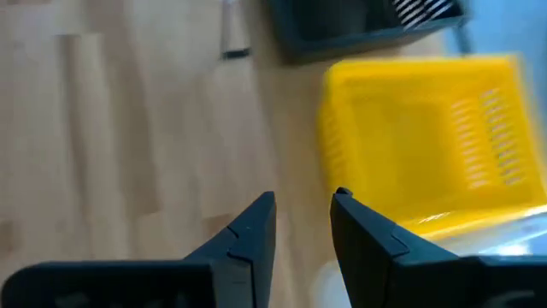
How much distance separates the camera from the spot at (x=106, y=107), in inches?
about 12.8in

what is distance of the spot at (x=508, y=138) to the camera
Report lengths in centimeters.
about 34.9cm

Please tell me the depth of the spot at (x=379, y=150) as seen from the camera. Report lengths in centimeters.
about 38.5cm

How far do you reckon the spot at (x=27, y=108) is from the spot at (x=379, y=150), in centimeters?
about 42.9cm

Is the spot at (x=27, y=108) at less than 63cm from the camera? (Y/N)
Y

